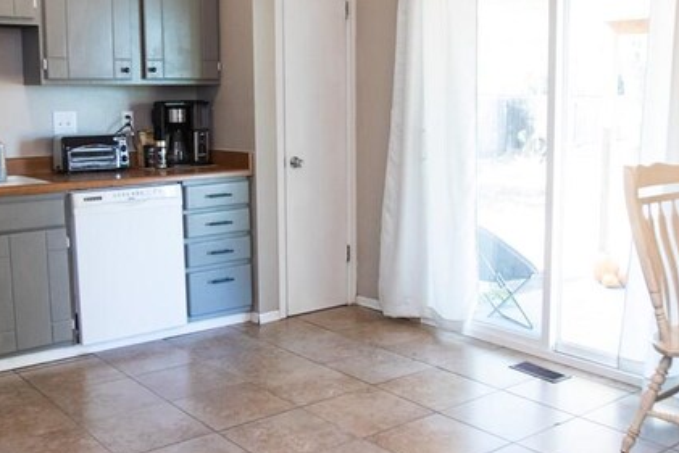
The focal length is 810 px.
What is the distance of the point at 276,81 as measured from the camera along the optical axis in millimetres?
4828

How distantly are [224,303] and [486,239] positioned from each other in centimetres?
160

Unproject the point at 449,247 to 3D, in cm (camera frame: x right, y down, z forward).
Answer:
(63, 12, 460)

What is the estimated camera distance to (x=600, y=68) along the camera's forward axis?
12.8ft

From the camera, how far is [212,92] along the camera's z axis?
5128 mm

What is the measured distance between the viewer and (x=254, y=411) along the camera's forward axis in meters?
3.58

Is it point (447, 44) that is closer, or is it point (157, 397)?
point (157, 397)

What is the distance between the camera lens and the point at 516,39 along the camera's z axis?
4.27 meters

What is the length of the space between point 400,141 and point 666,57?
5.62 feet

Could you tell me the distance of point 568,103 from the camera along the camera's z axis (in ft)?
13.3

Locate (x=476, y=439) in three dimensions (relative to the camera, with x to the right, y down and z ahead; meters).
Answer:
(0.55, 0.86, 3.27)

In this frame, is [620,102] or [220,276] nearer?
[620,102]

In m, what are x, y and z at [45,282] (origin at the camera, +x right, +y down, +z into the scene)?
(-1.51, 0.29, 4.17)

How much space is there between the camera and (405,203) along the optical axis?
4.78m

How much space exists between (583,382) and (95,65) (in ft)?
10.1

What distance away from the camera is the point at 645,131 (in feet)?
11.5

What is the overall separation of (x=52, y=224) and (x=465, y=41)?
238 centimetres

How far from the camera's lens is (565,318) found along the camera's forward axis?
167 inches

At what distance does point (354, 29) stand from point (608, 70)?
1810 mm

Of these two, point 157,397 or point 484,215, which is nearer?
point 157,397

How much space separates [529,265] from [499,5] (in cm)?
142
